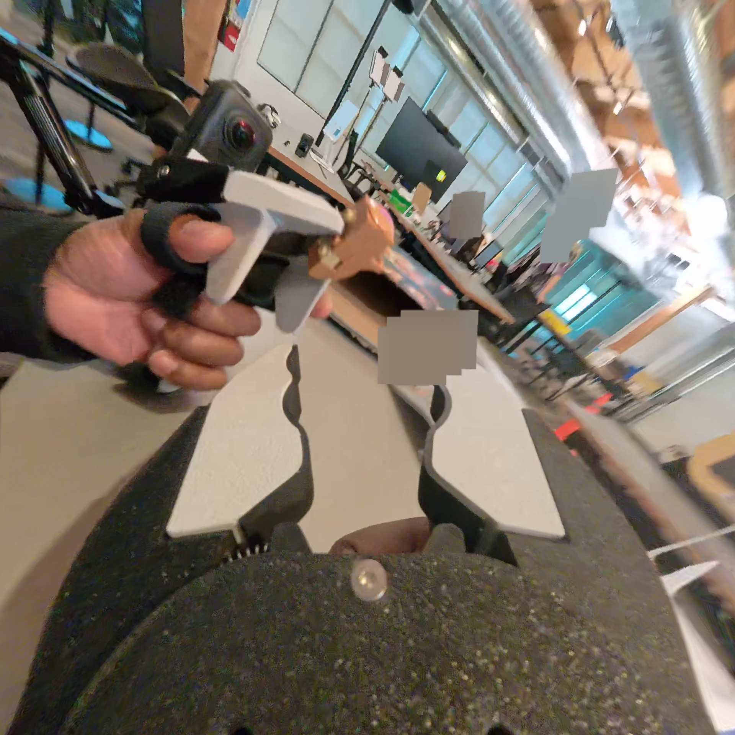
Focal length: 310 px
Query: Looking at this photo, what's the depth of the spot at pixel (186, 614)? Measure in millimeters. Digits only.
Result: 45
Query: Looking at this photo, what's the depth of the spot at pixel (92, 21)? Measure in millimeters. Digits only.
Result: 2704
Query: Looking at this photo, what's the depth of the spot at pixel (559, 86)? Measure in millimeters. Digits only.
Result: 4085
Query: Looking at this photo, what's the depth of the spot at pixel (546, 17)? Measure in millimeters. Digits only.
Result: 4043
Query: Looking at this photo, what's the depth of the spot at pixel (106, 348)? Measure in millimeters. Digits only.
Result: 181
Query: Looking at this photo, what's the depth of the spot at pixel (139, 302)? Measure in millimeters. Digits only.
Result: 182
